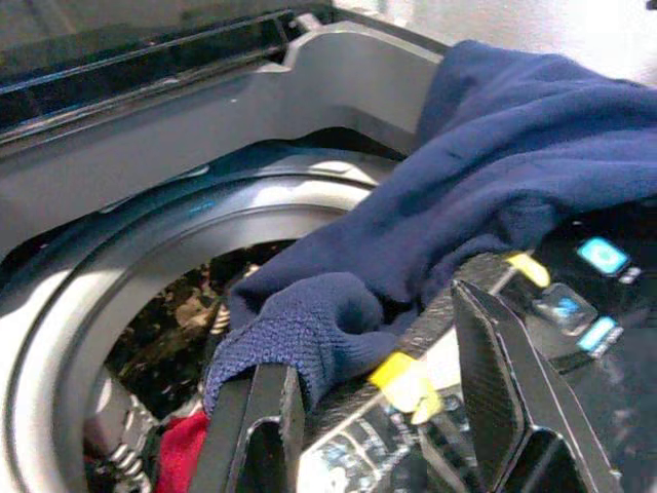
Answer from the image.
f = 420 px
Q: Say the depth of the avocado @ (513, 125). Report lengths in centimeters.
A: Not in view.
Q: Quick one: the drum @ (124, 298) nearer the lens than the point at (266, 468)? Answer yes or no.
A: No.
